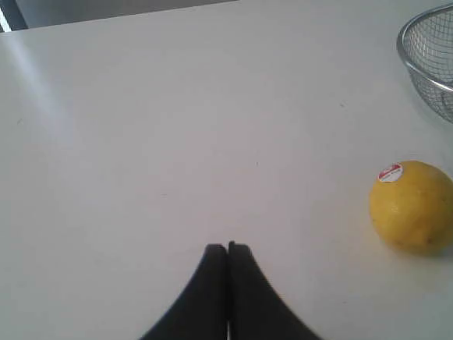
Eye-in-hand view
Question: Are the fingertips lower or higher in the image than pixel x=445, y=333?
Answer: higher

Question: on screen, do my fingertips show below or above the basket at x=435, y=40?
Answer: below

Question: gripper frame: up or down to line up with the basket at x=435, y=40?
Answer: up

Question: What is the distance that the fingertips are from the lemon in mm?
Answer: 171

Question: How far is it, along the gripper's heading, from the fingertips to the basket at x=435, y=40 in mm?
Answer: 332

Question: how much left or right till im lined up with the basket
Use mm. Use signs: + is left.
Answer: -224

